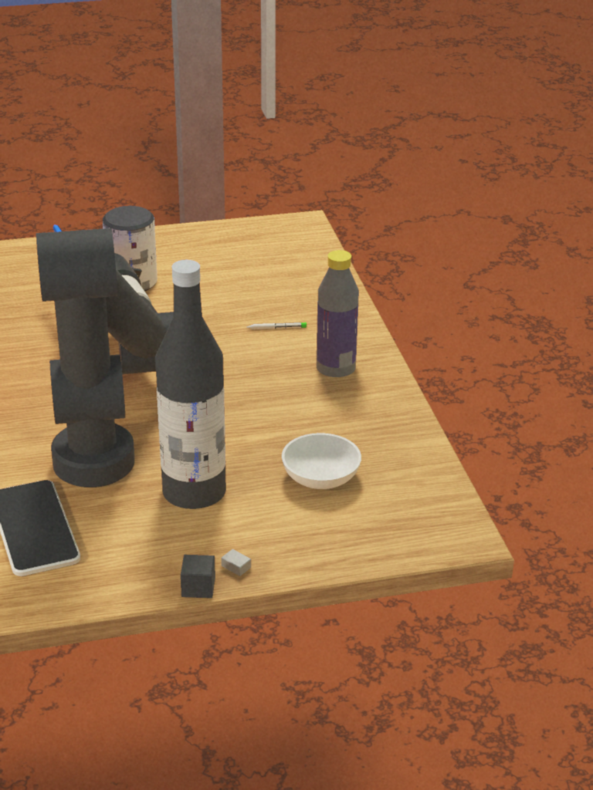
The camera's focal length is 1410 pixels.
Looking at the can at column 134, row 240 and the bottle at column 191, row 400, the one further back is the can.
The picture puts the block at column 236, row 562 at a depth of 1.54 m.
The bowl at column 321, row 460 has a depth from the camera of 1.72 m.
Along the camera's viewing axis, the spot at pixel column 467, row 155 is 4.74 m out.
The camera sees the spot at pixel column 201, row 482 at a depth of 1.62 m.
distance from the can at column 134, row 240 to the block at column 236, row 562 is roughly 0.64 m
